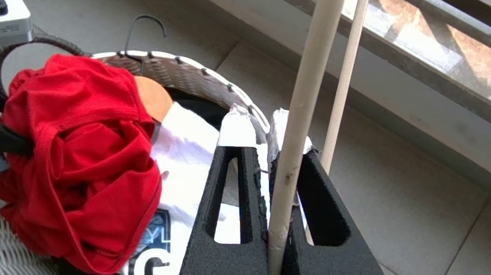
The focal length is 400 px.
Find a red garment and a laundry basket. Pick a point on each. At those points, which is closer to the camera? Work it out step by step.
Red garment: at (79, 191), depth: about 42.0 cm
Laundry basket: at (26, 269), depth: about 48.5 cm
Compare the depths: 42.0 < 48.5
Closer: red garment
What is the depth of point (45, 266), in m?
0.522
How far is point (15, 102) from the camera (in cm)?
40.0
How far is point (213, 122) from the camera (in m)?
0.535
